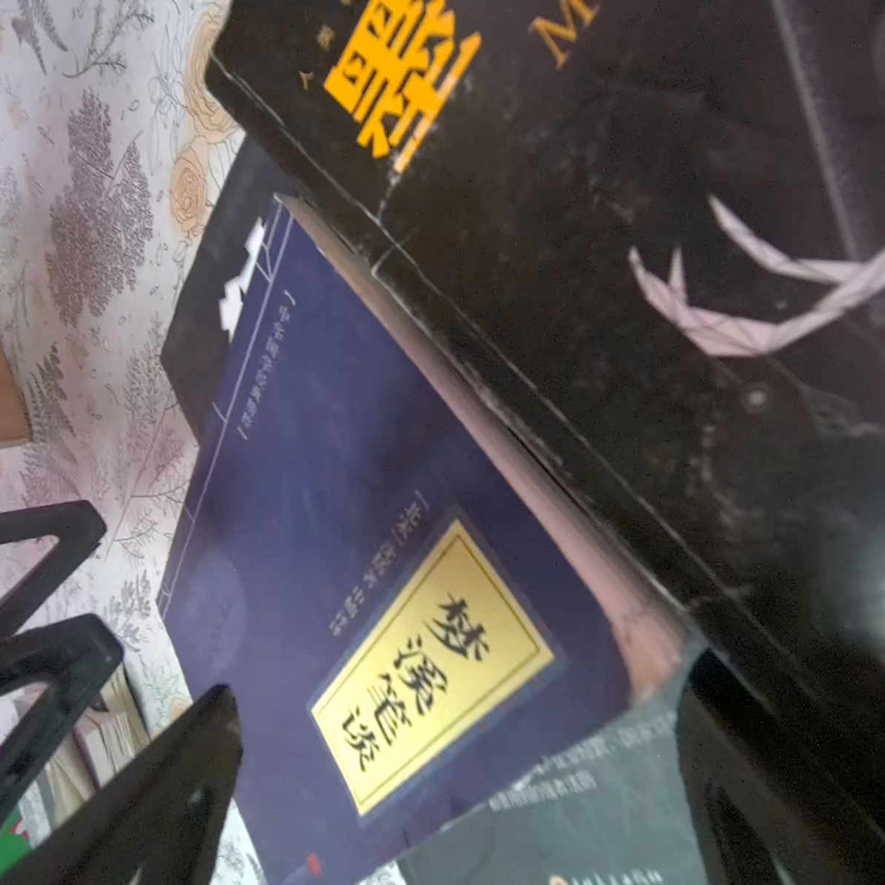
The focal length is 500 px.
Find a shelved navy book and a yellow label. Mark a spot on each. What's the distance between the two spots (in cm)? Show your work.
Shelved navy book: pixel (376, 594), depth ~ 11.8 cm
Yellow label: pixel (450, 653), depth ~ 10.5 cm
Difference across the image ~ 1.9 cm
Depth difference = 11.8 - 10.5 = 1.3 cm
Total distance = sqrt(difference across the image**2 + depth difference**2) = sqrt(1.9**2 + 1.3**2) = 2.3 cm
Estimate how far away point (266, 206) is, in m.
0.143
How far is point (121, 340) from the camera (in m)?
0.245
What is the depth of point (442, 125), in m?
0.094
